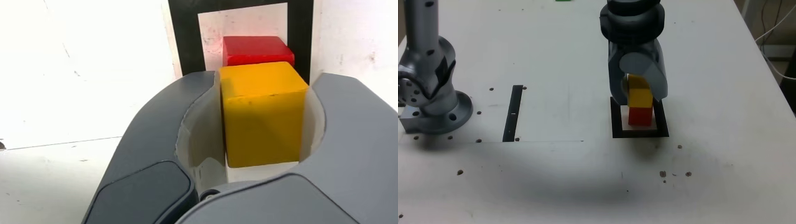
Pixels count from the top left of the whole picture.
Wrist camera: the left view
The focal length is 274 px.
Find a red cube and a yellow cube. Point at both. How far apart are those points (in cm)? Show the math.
Red cube: at (257, 49), depth ≈ 17.1 cm
Yellow cube: at (263, 113), depth ≈ 12.0 cm
Gap in the image plane ≈ 3.8 cm
Depth gap = 17.1 - 12.0 = 5.1 cm
Total distance = sqrt(gap in the image plane^2 + depth gap^2) = sqrt(3.8^2 + 5.1^2) = 6.4 cm
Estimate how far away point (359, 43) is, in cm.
20.2
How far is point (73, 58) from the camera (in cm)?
19.5
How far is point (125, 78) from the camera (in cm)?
20.5
